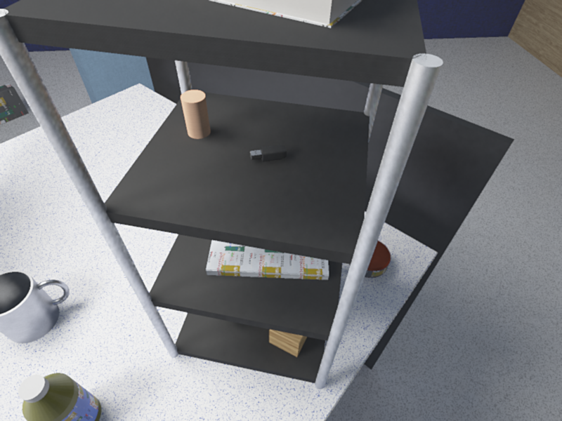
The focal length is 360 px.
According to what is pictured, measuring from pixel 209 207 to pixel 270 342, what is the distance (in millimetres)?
361

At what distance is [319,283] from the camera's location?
0.510 m

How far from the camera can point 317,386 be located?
1.954ft

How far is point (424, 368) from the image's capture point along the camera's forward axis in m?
1.480

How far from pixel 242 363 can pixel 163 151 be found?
1.274ft

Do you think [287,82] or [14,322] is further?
[287,82]

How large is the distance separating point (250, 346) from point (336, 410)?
946mm

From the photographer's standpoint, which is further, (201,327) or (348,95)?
(348,95)

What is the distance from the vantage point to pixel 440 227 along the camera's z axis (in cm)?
82.1

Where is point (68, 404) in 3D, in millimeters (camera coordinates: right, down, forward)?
(-285, 260, 479)

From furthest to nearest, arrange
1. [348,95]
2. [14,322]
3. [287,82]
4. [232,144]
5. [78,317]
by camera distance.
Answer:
[287,82]
[348,95]
[78,317]
[14,322]
[232,144]

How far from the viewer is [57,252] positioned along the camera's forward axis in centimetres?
77.3

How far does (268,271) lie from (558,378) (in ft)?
5.311

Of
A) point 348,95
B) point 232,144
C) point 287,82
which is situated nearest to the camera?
point 232,144

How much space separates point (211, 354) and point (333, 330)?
0.280 metres

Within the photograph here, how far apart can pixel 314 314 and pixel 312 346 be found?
184 mm

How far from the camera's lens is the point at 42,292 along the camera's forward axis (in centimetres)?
63.2

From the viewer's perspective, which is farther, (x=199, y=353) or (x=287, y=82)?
(x=287, y=82)

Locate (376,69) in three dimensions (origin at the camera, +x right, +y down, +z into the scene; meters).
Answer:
(0.053, -0.079, 0.199)

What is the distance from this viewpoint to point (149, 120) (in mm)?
1110

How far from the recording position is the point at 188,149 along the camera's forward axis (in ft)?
1.380

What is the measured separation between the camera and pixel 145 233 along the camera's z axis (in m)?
0.813

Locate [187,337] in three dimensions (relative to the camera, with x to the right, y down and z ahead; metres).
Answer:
(-0.167, 0.227, 0.636)
